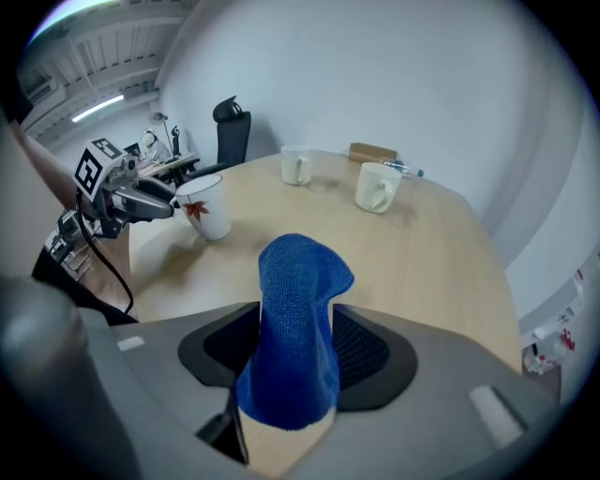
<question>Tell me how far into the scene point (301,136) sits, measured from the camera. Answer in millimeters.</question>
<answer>828 mm or so.</answer>
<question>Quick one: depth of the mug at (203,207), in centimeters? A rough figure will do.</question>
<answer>Around 18 cm.</answer>
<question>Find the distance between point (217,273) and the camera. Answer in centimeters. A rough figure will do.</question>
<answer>18 cm or so.</answer>
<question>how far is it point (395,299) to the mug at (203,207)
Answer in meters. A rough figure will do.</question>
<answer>approx 0.29 m</answer>
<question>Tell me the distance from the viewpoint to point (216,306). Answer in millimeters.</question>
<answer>I'd estimate 145 mm.</answer>
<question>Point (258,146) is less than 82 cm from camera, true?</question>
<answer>No</answer>
